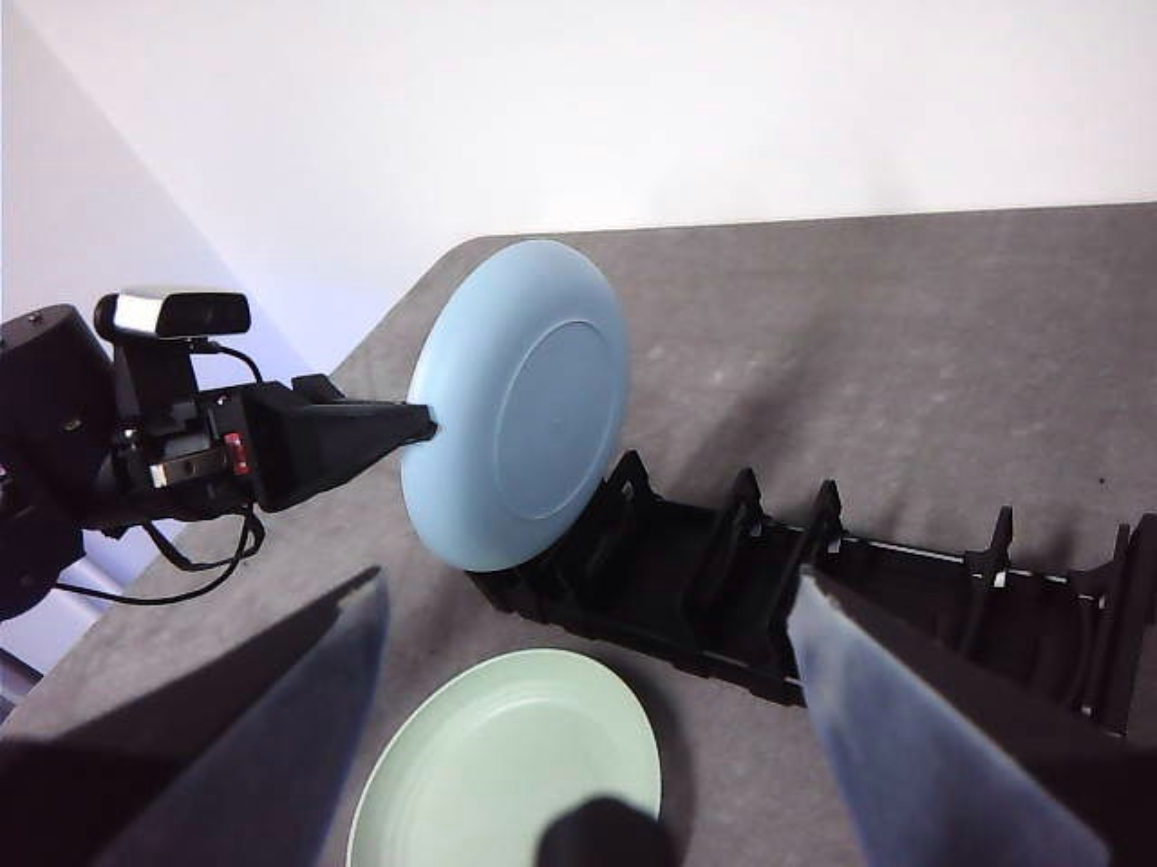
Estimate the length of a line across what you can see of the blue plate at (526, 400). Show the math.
Real span ≈ 18.8 cm
Edge pixels: (473, 572), (556, 242)
Span in pixels = √((556 - 473)² + (572 - 242)²) = 340 px
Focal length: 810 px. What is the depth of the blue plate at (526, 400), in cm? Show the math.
Depth = focal length · real span / span in pixels = 810 · 18.8 / 340 = 44.8 cm
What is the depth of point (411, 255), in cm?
120.4
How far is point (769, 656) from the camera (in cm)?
46.6
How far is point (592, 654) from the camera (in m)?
0.56
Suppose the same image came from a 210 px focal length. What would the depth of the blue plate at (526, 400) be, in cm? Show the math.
Depth = focal length · real span / span in pixels = 210 · 18.8 / 340 = 11.6 cm
